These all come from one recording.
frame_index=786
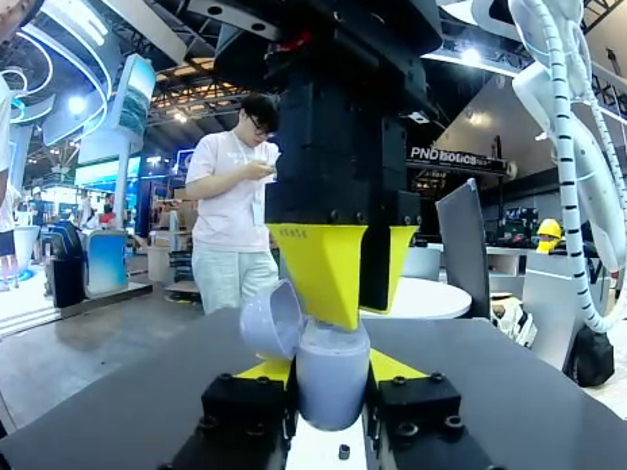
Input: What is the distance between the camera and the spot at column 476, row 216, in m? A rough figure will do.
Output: 0.9 m
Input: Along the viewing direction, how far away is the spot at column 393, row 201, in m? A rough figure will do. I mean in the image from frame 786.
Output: 0.1 m
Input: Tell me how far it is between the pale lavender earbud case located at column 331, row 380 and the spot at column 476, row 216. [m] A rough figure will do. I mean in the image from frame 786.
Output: 1.0 m
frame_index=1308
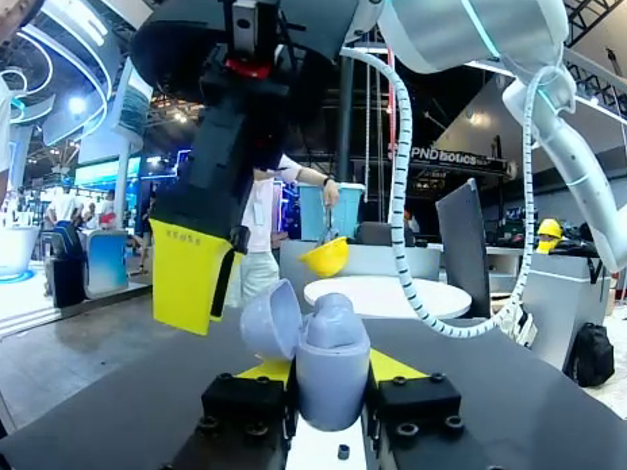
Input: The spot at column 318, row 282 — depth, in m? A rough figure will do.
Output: 1.2 m
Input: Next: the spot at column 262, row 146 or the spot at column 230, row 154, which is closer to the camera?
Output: the spot at column 230, row 154
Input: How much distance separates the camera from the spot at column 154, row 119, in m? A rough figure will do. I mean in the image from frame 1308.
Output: 5.3 m
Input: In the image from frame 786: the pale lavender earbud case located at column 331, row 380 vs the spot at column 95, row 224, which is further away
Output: the spot at column 95, row 224
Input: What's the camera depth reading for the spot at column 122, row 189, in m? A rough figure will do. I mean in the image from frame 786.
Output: 3.0 m
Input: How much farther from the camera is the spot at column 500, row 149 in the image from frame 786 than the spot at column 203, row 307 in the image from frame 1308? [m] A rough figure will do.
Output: 4.7 m
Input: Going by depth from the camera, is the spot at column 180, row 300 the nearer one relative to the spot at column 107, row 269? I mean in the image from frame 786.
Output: no
